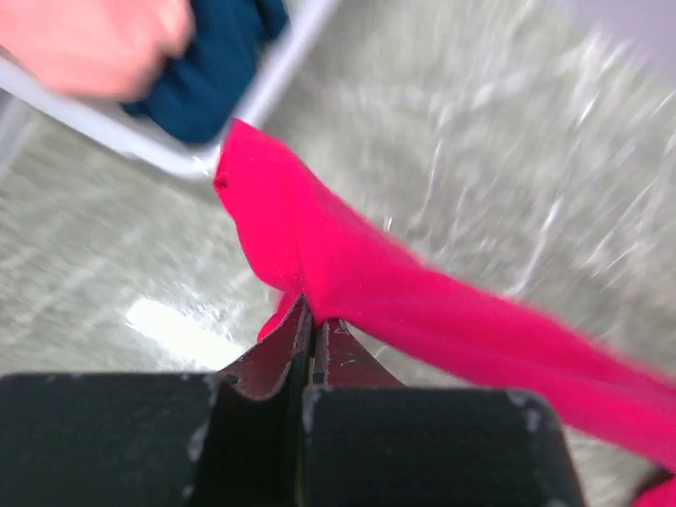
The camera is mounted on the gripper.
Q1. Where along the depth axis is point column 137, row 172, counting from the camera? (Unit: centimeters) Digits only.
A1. 37.2

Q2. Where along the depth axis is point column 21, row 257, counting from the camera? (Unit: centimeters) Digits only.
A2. 36.5

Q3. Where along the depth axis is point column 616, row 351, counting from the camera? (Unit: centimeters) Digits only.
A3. 41.1

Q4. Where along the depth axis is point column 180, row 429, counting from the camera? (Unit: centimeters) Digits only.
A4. 3.2

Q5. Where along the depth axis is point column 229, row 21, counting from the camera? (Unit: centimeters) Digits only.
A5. 31.0

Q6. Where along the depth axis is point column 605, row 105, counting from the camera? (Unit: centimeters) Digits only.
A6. 40.7

